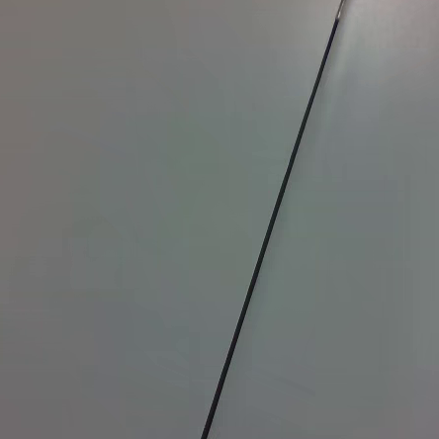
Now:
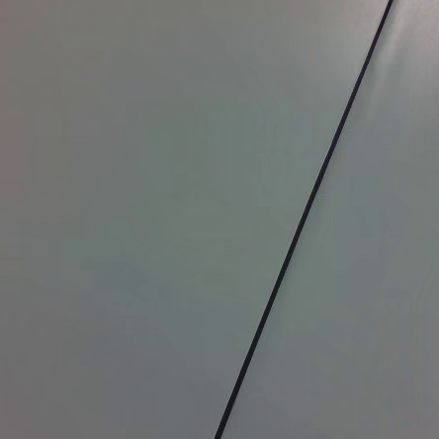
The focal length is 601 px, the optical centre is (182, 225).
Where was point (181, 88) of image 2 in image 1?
[144, 122]
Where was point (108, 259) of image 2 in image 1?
[85, 292]
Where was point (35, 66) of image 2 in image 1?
[3, 111]
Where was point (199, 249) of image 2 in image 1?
[170, 276]
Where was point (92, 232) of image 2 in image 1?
[68, 268]
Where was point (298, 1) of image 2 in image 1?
[248, 31]
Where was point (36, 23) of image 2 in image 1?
[1, 69]
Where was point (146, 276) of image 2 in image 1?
[122, 306]
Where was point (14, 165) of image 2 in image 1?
out of view
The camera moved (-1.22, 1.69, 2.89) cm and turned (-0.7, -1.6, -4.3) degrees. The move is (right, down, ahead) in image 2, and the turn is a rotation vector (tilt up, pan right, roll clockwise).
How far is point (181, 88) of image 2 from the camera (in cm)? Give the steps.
Match in image 1: (144, 122)
Lens distortion: small
Without the rotation = (144, 122) rotated by (0.7, 1.6, 4.3) degrees = (169, 113)
Disparity in y = 113 - 88 = 25 px
Pixels from centre = 113 - 225 = -112 px
Depth = (focal length * move down - pixels from centre * move ahead) / disparity = (601 * 1.69 - (-112) * 2.89) / 25 = (1015.69 - (-323.68)) / 25 = 1339.37 / 25 = 53.6 cm
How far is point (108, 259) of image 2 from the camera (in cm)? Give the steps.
Match in image 1: (85, 292)
Lens distortion: small
Without the rotation = (85, 292) rotated by (0.7, 1.6, 4.3) degrees = (98, 278)
Disparity in y = 278 - 259 = 19 px
Pixels from centre = 278 - 225 = 53 px
Depth = (focal length * move down - pixels from centre * move ahead) / disparity = (601 * 1.69 - 53 * 2.89) / 19 = (1015.69 - 153.17) / 19 = 862.52 / 19 = 45.4 cm
